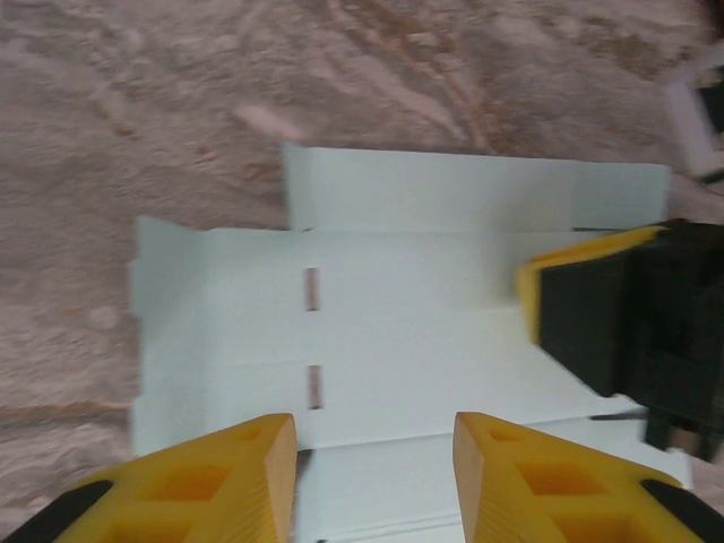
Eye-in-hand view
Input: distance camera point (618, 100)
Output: 26.4 centimeters
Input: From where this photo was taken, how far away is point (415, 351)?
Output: 21.9 centimeters
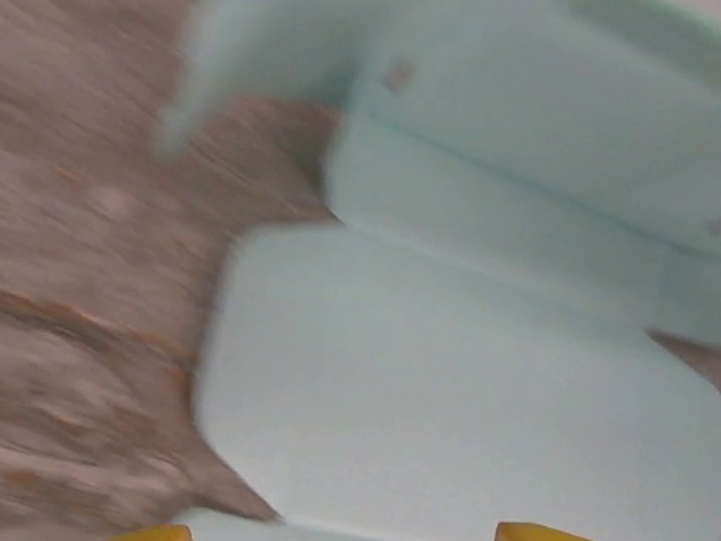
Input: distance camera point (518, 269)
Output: 26.1 centimeters
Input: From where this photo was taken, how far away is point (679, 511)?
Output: 26.1 centimeters
